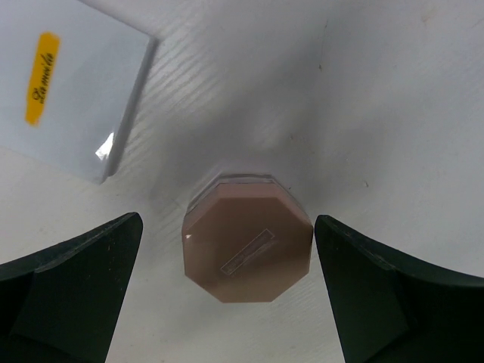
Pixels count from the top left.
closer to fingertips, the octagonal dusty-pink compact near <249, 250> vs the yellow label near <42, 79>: the octagonal dusty-pink compact
